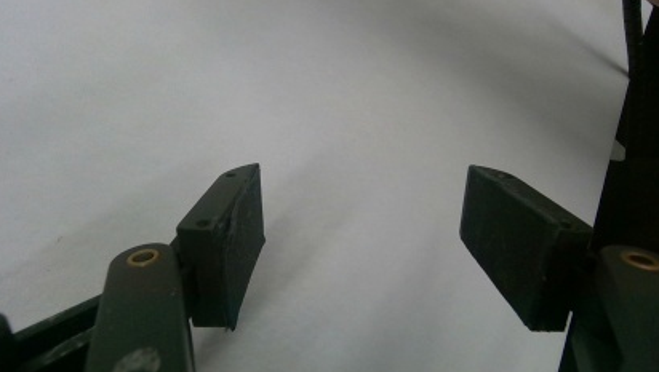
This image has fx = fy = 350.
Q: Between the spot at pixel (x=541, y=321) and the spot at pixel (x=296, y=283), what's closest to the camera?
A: That's the spot at pixel (x=541, y=321).
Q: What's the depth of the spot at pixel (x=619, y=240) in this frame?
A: Close to 210 mm.
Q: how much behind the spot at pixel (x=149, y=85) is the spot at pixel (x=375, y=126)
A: It's 35 mm farther away.
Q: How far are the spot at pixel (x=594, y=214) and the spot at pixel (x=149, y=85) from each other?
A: I'd say 257 mm.
